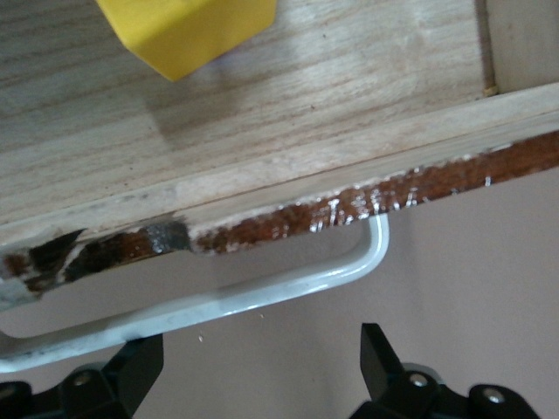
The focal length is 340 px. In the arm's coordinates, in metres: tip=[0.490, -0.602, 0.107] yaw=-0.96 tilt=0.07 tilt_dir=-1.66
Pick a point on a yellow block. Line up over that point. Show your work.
Yellow block: pixel (177, 35)
Spot straight below the gripper: (262, 269)
Gap right in the picture ≈ -0.030 m
Gap up in the picture ≈ 0.137 m
Picture right, in the arm's axes = (cos(yaw), sin(yaw)) = (cos(-0.96), sin(-0.96)) = (0.574, -0.819)
Picture up, in the arm's axes = (-sin(yaw), cos(yaw)) = (0.819, 0.574)
Move = gap right * picture right + gap up * picture up = -0.030 * (0.574, -0.819) + 0.137 * (0.819, 0.574) = (0.095, 0.103) m
New position = tip + move = (0.490, -0.602) + (0.095, 0.103) = (0.585, -0.499) m
Distance to move = sqrt(0.095^2 + 0.103^2) = 0.140 m
Lined up to begin with (within 0.02 m)? 0.140 >= 0.02, so no
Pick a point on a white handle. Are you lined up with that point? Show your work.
White handle: pixel (20, 353)
Spot straight below the gripper: (262, 269)
Gap right in the picture ≈ -0.098 m
Gap up in the picture ≈ 0.010 m, ignoring height (the point only appears below the landing spot because of the viewpoint)
Picture right, in the arm's axes = (cos(yaw), sin(yaw)) = (cos(-0.96), sin(-0.96)) = (0.574, -0.819)
Picture up, in the arm's axes = (-sin(yaw), cos(yaw)) = (0.819, 0.574)
Move = gap right * picture right + gap up * picture up = -0.098 * (0.574, -0.819) + 0.010 * (0.819, 0.574) = (-0.048, 0.086) m
New position = tip + move = (0.490, -0.602) + (-0.048, 0.086) = (0.442, -0.516) m
Distance to move = sqrt((-0.048)^2 + 0.086^2) = 0.098 m
Lined up (within 0.02 m)? 0.098 >= 0.02, so no
